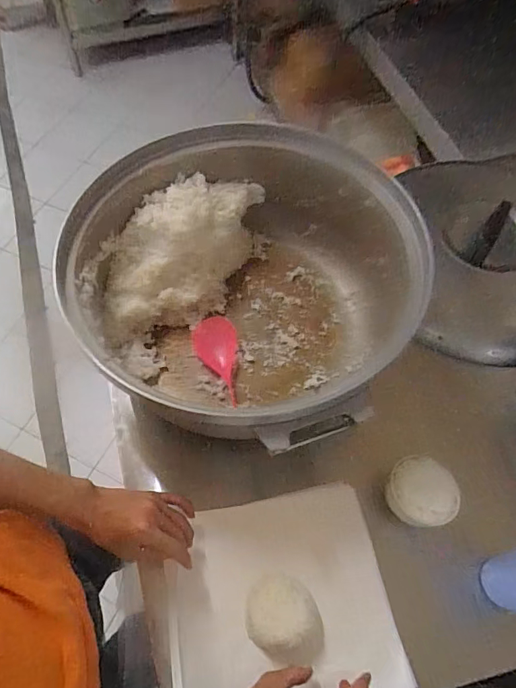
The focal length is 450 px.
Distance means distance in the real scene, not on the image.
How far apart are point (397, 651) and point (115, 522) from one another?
0.37m

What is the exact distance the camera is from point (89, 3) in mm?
2238

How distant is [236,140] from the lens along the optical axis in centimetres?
71.8

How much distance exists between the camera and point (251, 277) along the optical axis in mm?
793

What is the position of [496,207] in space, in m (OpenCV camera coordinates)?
(0.400, -0.228, 0.827)

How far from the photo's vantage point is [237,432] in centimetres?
62.3

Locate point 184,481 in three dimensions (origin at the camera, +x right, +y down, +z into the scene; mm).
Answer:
(-107, 199, 633)

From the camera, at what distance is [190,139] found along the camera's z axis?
27.60 inches

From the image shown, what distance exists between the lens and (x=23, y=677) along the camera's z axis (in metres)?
0.33

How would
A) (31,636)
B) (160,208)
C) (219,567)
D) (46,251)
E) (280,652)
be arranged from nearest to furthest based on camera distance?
(31,636), (280,652), (219,567), (160,208), (46,251)

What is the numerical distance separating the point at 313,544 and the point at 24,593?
1.188 feet

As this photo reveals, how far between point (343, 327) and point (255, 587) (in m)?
0.41

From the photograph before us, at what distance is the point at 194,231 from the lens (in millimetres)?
679

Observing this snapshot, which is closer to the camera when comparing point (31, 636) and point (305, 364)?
point (31, 636)

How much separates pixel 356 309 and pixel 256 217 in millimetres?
231

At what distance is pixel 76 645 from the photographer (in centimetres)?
39.4

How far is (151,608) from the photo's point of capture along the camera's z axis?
55.0cm

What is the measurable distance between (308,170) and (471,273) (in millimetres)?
311

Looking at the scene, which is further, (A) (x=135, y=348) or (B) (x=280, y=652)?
(A) (x=135, y=348)

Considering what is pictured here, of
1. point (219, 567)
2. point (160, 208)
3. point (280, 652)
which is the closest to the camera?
point (280, 652)

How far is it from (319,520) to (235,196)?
511 millimetres

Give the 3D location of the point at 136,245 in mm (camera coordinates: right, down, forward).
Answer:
(-189, -151, 699)

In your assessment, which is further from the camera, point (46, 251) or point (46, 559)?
point (46, 251)
